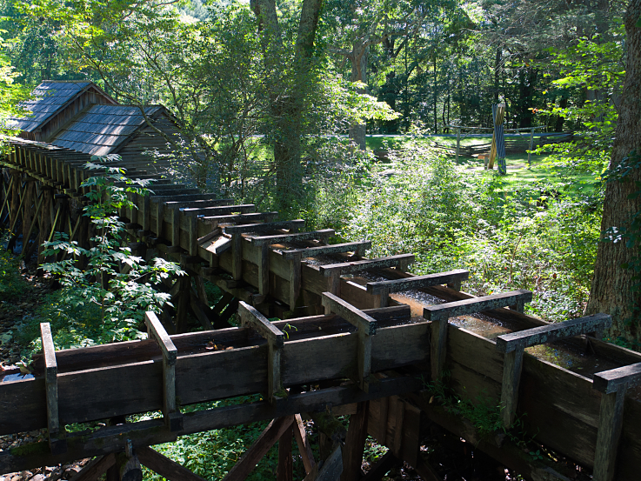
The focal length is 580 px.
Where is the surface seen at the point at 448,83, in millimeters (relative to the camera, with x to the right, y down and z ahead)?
(7322, -9015, 33719)

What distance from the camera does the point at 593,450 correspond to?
3034 millimetres

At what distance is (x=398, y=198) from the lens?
1001 cm

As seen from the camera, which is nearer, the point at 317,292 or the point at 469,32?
the point at 317,292

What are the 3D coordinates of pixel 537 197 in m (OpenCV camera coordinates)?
(3.47, -0.70, 9.49)

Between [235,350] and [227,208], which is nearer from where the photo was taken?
[235,350]

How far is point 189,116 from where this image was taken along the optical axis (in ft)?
36.5

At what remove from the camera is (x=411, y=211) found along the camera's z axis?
933cm

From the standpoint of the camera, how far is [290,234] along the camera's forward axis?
5707mm

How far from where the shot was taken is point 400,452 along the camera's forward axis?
410cm

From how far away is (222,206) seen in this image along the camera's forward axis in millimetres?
7116

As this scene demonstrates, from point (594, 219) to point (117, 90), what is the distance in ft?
28.3

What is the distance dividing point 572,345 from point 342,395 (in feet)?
4.69

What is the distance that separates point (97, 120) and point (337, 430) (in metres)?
15.6

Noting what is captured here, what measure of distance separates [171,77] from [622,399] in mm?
9794

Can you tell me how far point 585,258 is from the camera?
657cm

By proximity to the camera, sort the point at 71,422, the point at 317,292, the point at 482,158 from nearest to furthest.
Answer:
the point at 71,422 → the point at 317,292 → the point at 482,158

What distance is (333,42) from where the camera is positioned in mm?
19826

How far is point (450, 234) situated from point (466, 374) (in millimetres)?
5498

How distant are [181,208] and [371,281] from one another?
127 inches

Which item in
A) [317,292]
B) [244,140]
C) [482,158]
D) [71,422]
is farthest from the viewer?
[482,158]

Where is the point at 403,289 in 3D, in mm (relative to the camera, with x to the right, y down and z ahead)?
(612, 359, 4310)

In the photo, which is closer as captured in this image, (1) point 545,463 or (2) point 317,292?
(1) point 545,463
